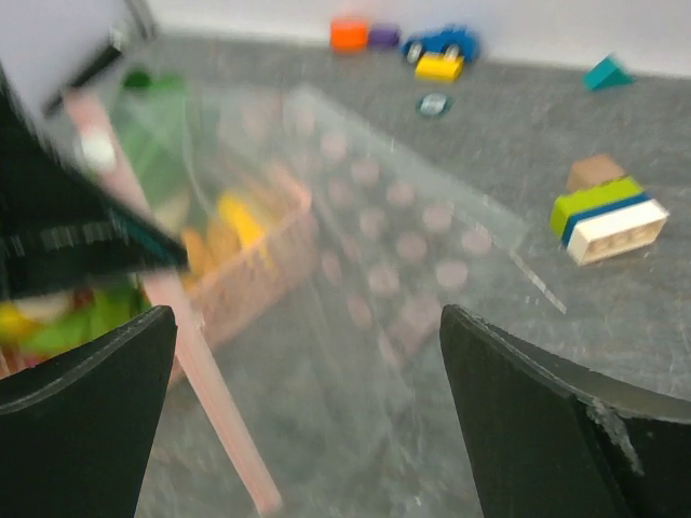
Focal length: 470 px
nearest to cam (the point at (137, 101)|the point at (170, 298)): point at (170, 298)
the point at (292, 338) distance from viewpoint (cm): 38.9
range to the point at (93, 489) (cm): 9.0
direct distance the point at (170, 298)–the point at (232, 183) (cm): 24.6
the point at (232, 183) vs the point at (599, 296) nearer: point at (599, 296)
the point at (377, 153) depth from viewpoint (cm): 51.8
